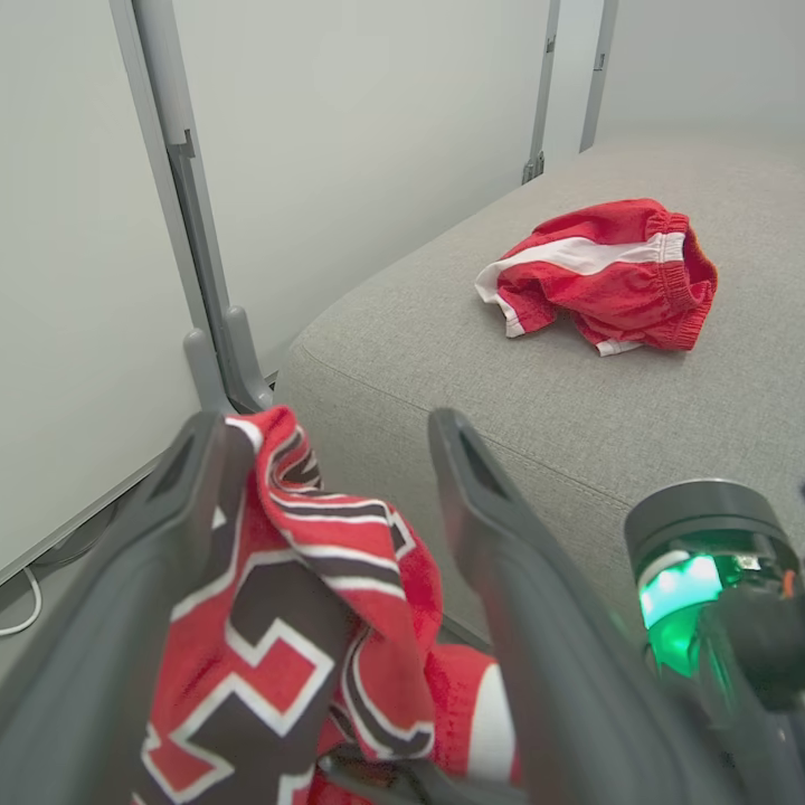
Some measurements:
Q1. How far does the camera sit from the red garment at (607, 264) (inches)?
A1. 17.5

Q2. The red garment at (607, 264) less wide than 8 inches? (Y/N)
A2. Y

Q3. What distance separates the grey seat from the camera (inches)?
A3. 16.2

